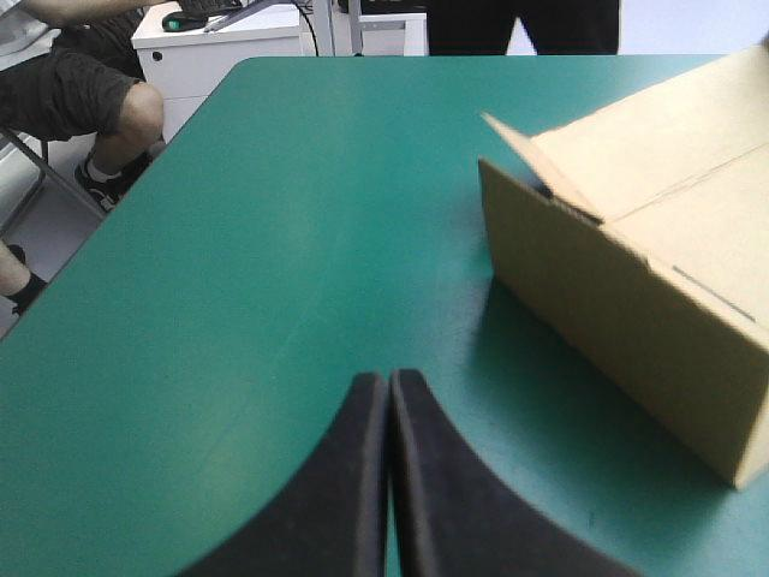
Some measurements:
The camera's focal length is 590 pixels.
**So how far away from us is the box @ (637,313) in this picture? (in m) Roughly is fine. Just the number.**
0.28

**State the lateral offset of the box @ (637,313) with respect to the gripper tips. (in m) Roughly is fine.**
0.12 right

